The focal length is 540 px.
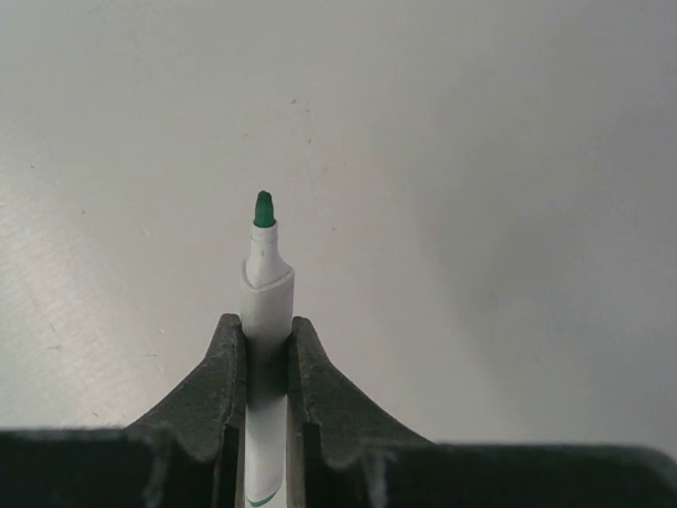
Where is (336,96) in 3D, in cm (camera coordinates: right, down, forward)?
(-0.2, -8.1, 27.9)

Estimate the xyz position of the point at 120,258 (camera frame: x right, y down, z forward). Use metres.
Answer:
(-0.115, 0.002, 0.271)

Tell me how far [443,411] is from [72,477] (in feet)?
0.883

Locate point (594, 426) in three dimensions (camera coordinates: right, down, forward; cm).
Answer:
(13.0, 8.9, 28.6)

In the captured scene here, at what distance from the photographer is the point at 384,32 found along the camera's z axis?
28.1cm

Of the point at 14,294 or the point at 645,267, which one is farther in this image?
the point at 645,267

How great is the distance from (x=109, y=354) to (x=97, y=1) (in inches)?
7.38

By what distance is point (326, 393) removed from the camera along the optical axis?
93mm

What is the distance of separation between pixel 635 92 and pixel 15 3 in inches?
12.86

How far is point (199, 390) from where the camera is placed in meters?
0.090

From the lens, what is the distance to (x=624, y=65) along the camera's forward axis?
289 mm

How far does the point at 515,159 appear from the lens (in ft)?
0.934

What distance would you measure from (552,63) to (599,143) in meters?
0.047

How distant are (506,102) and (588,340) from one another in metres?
0.128

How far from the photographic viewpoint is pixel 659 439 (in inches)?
11.35

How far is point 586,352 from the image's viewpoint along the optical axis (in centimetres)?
28.6

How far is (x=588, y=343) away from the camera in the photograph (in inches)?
11.27

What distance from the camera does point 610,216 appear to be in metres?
0.288

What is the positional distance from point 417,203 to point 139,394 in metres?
0.177
